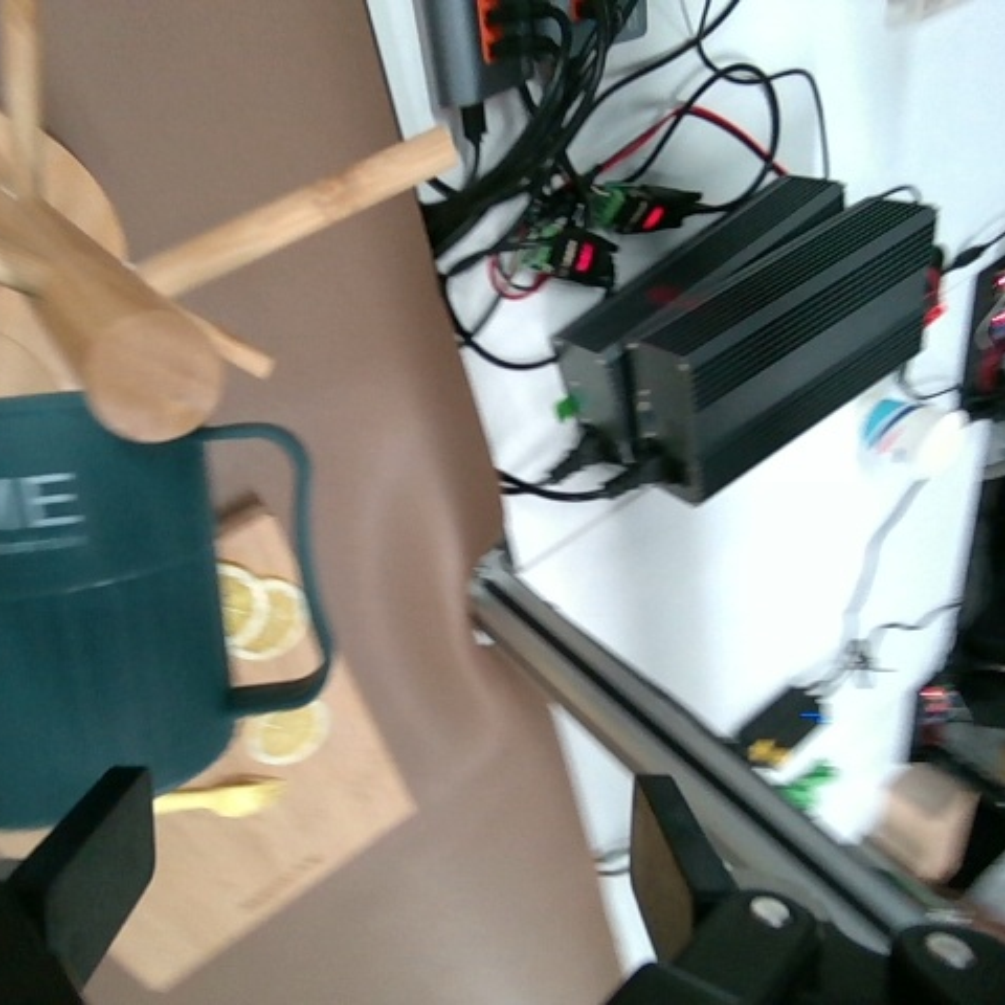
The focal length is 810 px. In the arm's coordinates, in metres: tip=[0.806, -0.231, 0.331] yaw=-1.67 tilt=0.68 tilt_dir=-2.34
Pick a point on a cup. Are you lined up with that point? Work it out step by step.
Cup: pixel (49, 581)
Going straight down, the gripper lands at: (81, 387)
Error right in the picture ~ -0.046 m
Error up in the picture ~ 0.040 m (measured in the arm's xy plane; from this camera angle, the point appears below the landing spot)
Picture right, in the arm's axes = (cos(yaw), sin(yaw)) = (cos(-1.67), sin(-1.67)) = (-0.099, -0.995)
Picture up, in the arm's axes = (-sin(yaw), cos(yaw)) = (0.995, -0.099)
Move = error right * picture right + error up * picture up = -0.046 * (-0.099, -0.995) + 0.040 * (0.995, -0.099) = (0.044, 0.042) m
New position = tip + move = (0.806, -0.231) + (0.044, 0.042) = (0.850, -0.189) m
Distance to move = sqrt(0.044**2 + 0.042**2) = 0.061 m
Lined up (within 0.02 m)? 0.061 >= 0.02, so no
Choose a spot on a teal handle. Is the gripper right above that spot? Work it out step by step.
Teal handle: pixel (254, 700)
Going straight down, the gripper lands at: (81, 387)
Error right in the picture ~ -0.005 m (measured in the arm's xy plane; from this camera angle, the point appears right of the landing spot)
Error up in the picture ~ -0.017 m
Picture right, in the arm's axes = (cos(yaw), sin(yaw)) = (cos(-1.67), sin(-1.67)) = (-0.099, -0.995)
Picture up, in the arm's axes = (-sin(yaw), cos(yaw)) = (0.995, -0.099)
Move = error right * picture right + error up * picture up = -0.005 * (-0.099, -0.995) + (-0.017) * (0.995, -0.099) = (-0.016, 0.007) m
New position = tip + move = (0.806, -0.231) + (-0.016, 0.007) = (0.790, -0.224) m
Distance to move = sqrt((-0.016)**2 + 0.007**2) = 0.017 m
Lined up (within 0.02 m)? 0.017 < 0.02, so yes
